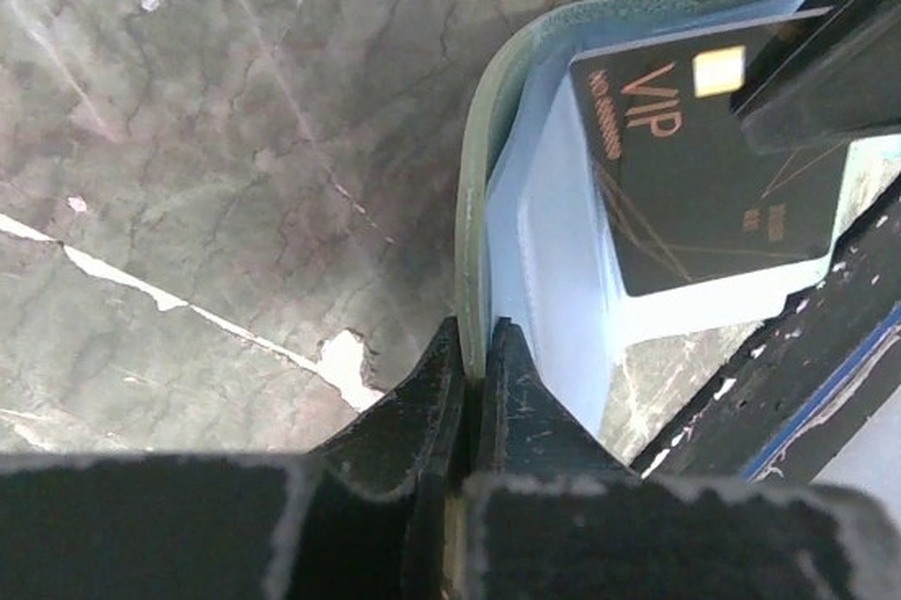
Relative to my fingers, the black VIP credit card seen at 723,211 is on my right.
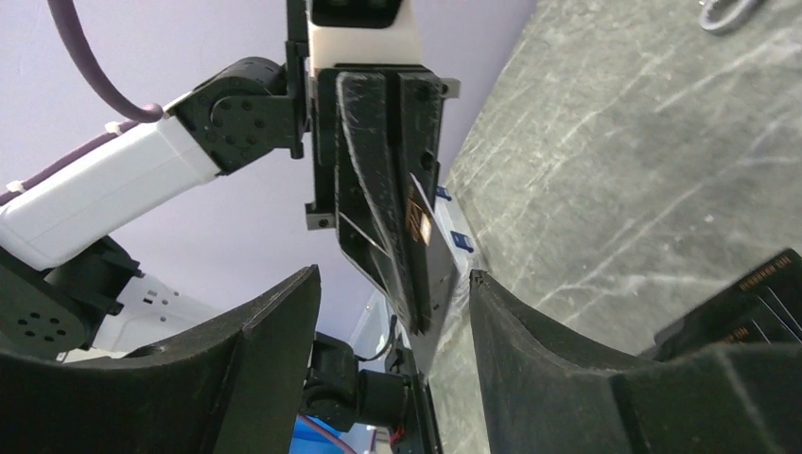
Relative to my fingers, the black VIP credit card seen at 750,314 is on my right.
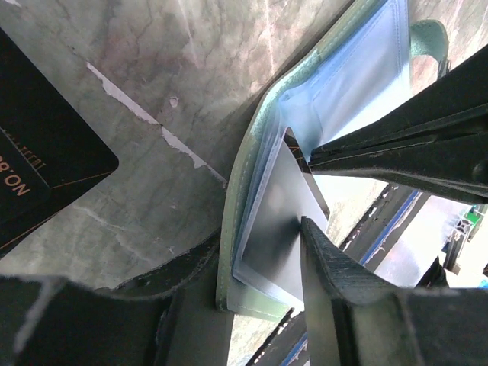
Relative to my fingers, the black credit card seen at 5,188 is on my left.
